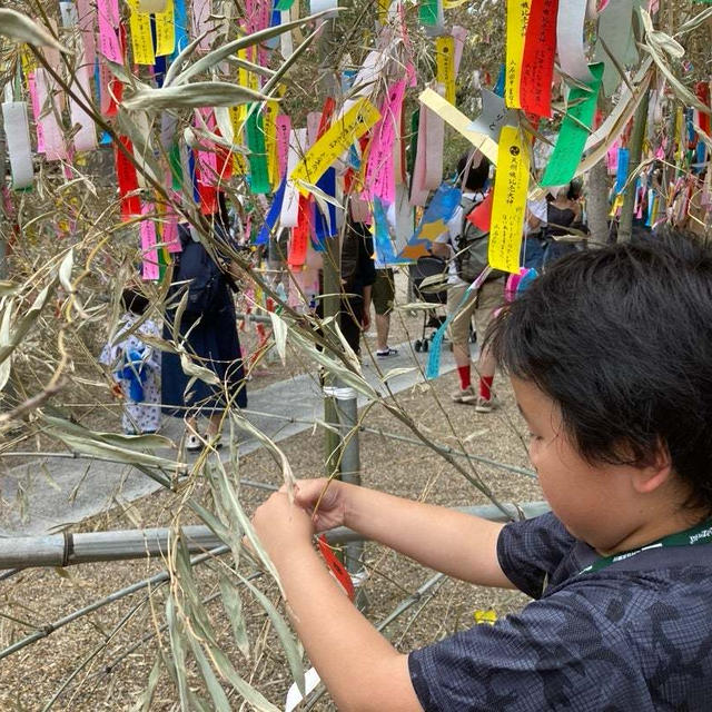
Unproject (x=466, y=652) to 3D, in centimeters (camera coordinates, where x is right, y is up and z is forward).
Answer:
(10, -27, 70)

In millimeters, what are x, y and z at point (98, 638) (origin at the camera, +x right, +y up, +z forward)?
(-769, -842, 2328)

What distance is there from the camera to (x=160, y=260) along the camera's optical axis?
215 centimetres

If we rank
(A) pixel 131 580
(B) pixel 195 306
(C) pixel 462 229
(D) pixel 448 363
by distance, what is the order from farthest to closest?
1. (D) pixel 448 363
2. (C) pixel 462 229
3. (B) pixel 195 306
4. (A) pixel 131 580

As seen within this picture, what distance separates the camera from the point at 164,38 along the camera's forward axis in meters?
1.47

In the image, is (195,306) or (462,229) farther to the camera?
(462,229)

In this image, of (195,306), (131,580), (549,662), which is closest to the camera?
(549,662)

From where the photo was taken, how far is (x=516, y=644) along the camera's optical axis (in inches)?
27.1

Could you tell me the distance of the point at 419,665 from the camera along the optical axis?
71 centimetres

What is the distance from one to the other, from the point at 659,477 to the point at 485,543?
369 millimetres

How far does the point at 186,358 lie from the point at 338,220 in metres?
1.11

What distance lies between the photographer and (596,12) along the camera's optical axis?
3.38ft

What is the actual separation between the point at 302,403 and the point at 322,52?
313 cm

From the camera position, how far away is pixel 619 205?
3.08 m

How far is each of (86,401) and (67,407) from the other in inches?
22.6

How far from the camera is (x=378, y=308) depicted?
5.38 m

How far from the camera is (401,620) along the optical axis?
2.45m

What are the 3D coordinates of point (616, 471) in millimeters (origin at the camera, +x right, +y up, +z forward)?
(256, -113, 765)

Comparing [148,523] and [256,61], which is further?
[148,523]

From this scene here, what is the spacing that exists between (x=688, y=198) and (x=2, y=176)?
1680 millimetres

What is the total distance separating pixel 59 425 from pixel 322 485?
0.37 metres

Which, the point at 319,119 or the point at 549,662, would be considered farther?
the point at 319,119

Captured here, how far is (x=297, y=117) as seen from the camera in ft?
7.85
